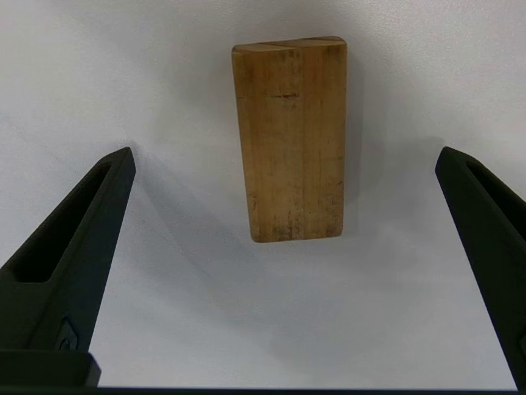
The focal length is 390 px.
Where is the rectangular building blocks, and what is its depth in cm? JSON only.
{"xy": [290, 139], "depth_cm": 11.8}
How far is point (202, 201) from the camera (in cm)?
15.2
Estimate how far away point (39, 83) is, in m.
0.13
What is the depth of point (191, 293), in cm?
17.4
